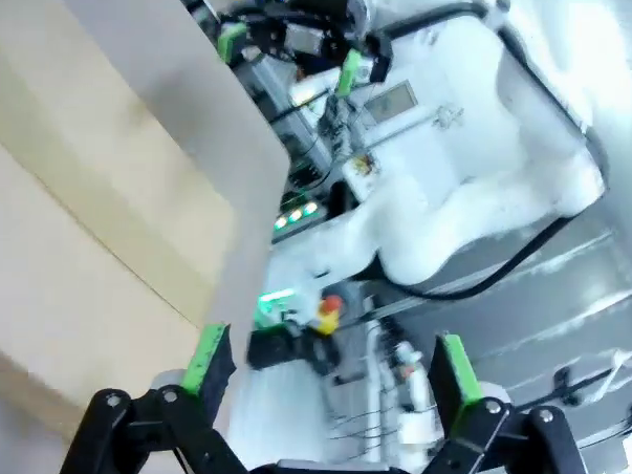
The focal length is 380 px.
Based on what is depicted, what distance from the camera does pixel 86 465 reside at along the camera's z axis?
0.219 feet

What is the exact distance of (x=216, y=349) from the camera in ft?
0.392

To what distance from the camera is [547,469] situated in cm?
7.1

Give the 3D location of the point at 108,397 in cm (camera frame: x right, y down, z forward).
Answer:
(-5.8, 4.5, 9.0)

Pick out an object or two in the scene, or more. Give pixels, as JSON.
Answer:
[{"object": "box", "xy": [73, 187]}]

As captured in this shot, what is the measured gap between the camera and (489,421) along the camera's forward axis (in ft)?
0.285

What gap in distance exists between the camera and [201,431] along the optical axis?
8.3 cm

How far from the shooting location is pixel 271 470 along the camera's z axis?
0.077 meters

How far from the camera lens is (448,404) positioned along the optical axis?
0.362ft

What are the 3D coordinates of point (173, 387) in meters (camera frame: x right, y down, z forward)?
(-0.041, 0.044, 0.100)

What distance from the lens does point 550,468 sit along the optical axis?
0.227 feet
